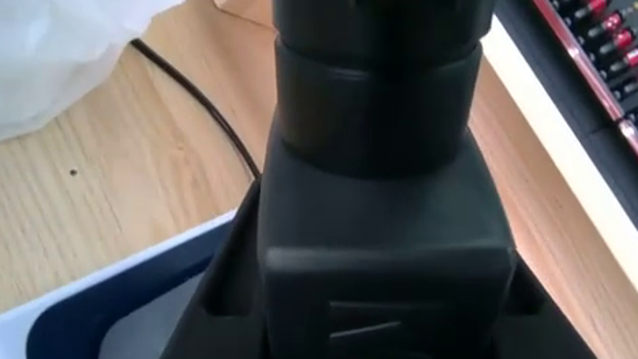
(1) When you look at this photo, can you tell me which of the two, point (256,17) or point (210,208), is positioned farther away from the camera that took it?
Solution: point (256,17)
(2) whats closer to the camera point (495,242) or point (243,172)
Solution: point (495,242)
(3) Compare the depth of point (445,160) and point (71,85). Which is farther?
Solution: point (71,85)
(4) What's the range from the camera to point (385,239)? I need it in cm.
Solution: approximately 6.4 cm
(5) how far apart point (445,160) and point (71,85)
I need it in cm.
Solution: approximately 19.0 cm
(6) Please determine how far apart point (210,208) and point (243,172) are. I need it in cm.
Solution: approximately 5.1 cm
